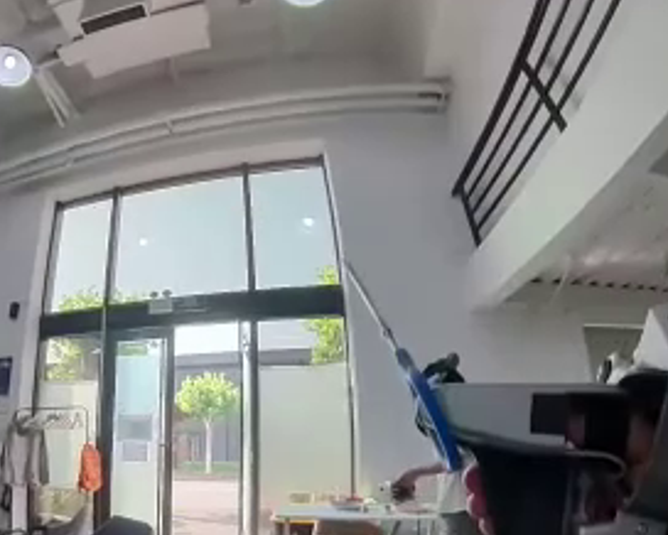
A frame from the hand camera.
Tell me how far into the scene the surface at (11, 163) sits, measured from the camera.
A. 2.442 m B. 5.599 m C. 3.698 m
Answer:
C
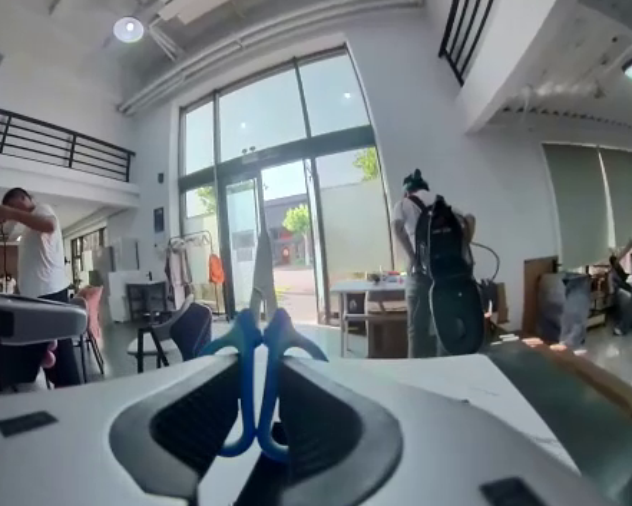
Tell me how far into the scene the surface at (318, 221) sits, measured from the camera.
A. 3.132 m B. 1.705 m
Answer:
A
